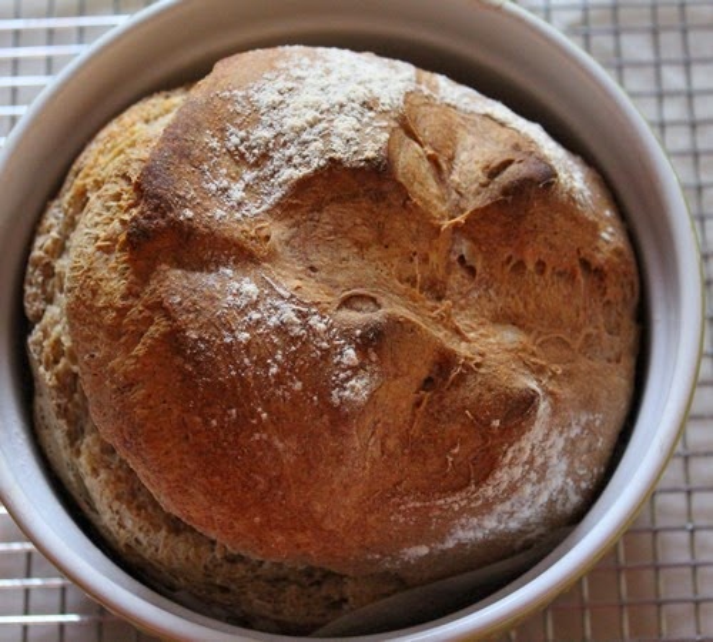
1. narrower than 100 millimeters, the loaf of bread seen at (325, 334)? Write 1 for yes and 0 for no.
0
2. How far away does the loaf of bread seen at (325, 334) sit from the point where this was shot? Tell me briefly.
Measured from the camera, the loaf of bread seen at (325, 334) is 526 millimeters away.
